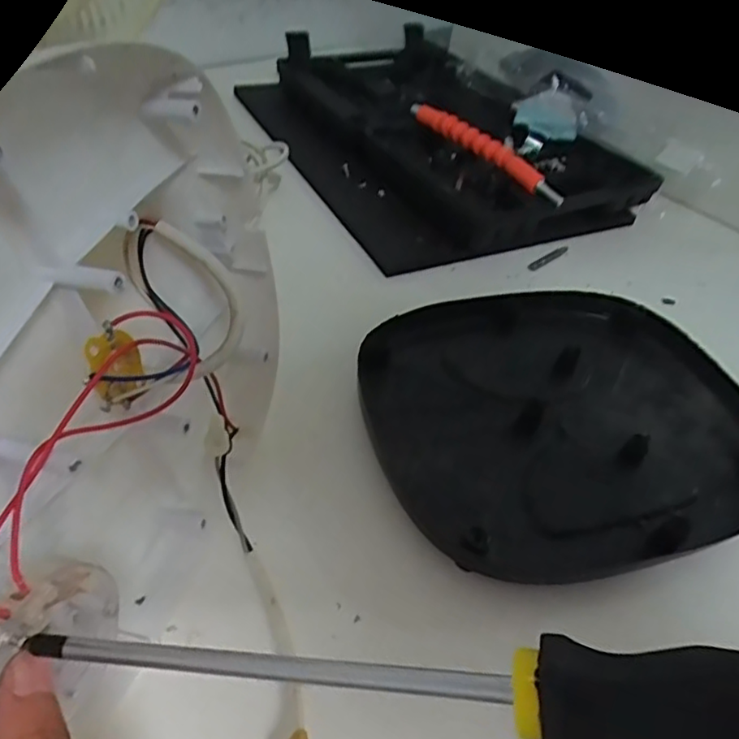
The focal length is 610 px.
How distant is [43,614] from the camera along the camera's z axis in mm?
171

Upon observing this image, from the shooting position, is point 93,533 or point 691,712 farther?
point 93,533

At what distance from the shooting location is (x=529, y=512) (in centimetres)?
30.5

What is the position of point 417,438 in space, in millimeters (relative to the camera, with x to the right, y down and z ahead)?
(25, 37, 328)

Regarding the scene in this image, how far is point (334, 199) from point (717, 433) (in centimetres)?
32.4

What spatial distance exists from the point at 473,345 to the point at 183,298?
0.596 ft

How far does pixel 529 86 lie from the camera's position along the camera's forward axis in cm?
61.0

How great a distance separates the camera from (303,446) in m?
0.325

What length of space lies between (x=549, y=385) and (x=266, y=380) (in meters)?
0.171

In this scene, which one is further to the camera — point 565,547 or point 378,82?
point 378,82

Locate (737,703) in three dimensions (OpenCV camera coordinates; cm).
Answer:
(6.8, 6.2, 11.3)

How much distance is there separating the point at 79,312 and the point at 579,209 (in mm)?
407

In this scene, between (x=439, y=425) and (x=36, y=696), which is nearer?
(x=36, y=696)

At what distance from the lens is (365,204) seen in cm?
49.7

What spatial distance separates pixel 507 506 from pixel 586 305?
0.181 m

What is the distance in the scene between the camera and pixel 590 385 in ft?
1.241

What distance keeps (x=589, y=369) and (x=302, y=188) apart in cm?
28.1

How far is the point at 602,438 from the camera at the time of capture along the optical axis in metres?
0.342

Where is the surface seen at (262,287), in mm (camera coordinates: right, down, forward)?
(-51, -39, 293)

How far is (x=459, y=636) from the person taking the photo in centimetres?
25.8

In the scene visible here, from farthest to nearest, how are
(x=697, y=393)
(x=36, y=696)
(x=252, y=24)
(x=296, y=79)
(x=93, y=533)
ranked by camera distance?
(x=252, y=24) > (x=296, y=79) > (x=697, y=393) > (x=93, y=533) > (x=36, y=696)

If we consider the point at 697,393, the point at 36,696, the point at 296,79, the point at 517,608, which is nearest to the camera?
the point at 36,696

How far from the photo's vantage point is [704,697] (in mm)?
116
